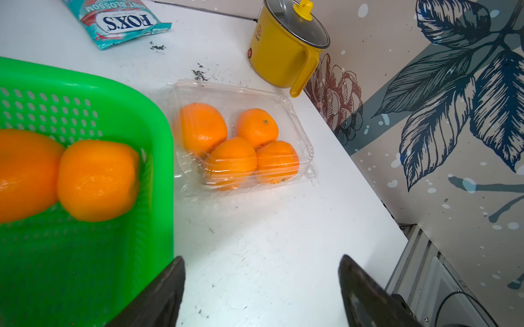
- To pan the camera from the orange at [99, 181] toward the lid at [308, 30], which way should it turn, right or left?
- Right
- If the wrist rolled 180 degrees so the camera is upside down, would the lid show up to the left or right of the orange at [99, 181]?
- Left
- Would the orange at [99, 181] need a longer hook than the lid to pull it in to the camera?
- No
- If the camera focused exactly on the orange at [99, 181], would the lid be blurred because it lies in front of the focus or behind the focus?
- Behind the focus
